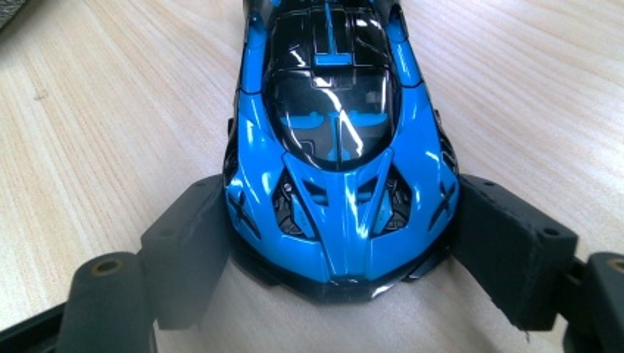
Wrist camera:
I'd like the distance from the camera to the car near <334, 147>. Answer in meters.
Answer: Depth: 0.084 meters.
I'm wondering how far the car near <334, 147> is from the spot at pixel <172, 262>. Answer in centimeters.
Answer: Best guess: 4.7 centimeters.
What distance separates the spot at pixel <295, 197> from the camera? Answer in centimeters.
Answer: It's 9.1 centimeters away.
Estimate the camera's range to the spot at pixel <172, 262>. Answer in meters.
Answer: I'd say 0.062 meters.
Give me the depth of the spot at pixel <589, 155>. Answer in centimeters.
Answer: The camera is 11.9 centimeters from the spot at pixel <589, 155>.
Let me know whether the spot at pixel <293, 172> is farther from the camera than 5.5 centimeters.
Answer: yes
